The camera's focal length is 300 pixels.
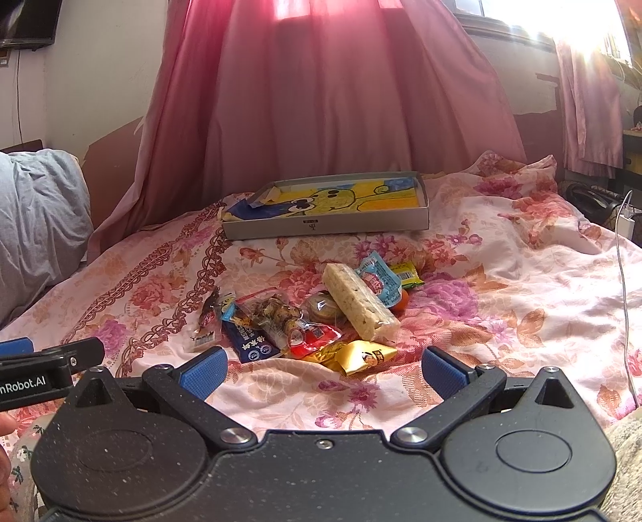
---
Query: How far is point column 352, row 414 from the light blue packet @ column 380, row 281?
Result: About 17.9 centimetres
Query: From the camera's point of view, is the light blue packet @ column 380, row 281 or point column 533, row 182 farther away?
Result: Point column 533, row 182
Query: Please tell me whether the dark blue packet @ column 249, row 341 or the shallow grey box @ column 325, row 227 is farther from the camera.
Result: The shallow grey box
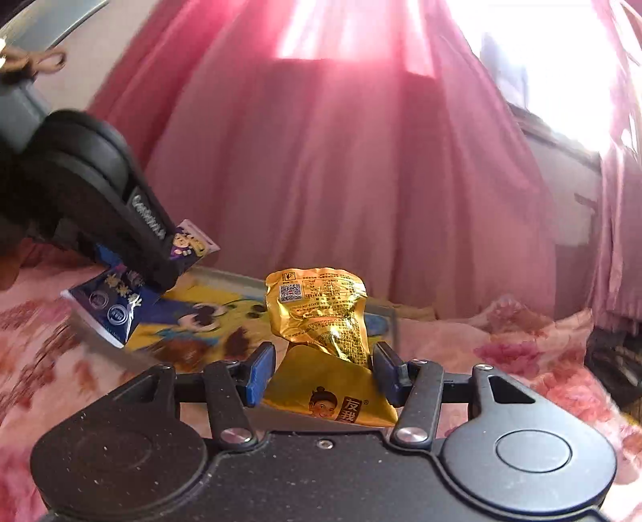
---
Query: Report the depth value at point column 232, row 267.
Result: About 63.9 centimetres
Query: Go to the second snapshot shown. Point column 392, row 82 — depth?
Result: About 48.2 centimetres
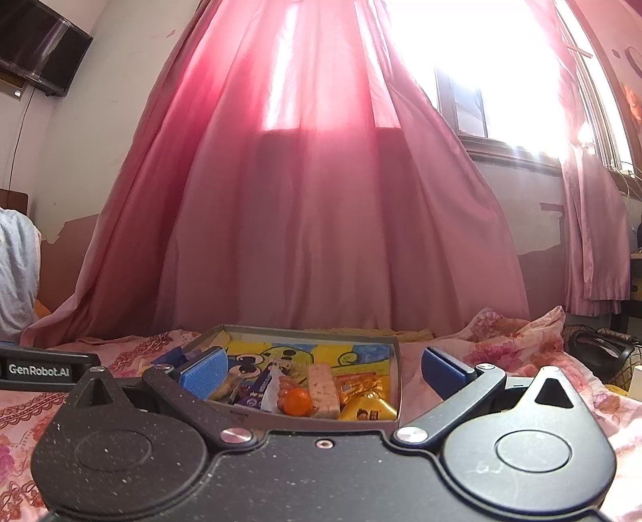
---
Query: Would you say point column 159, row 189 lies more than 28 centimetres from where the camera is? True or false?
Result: True
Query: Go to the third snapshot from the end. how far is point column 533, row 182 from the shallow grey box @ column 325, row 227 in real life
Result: About 47.5 centimetres
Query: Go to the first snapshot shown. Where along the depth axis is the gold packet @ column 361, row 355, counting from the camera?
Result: About 26.0 centimetres
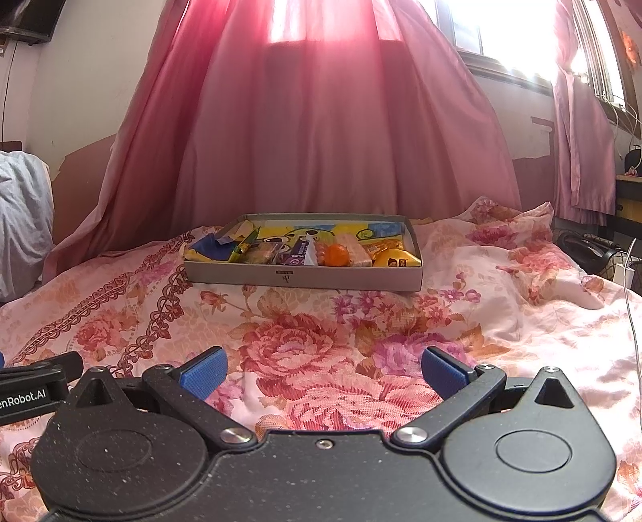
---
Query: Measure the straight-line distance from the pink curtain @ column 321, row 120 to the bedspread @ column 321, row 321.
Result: About 52.7 centimetres
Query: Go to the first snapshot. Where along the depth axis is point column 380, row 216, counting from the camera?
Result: About 43.3 centimetres
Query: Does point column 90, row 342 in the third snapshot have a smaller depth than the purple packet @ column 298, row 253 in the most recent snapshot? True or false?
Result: False
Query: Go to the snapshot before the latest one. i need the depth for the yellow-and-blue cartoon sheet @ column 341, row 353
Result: About 51.4 centimetres
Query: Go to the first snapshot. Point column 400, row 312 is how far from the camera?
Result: About 37.0 centimetres
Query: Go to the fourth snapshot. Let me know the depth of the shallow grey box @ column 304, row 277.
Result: About 39.5 centimetres
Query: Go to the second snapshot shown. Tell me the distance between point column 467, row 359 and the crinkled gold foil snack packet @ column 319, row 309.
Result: About 26.3 centimetres
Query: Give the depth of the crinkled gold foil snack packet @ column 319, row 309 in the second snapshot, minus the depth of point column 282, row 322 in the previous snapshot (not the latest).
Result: -59.1 centimetres
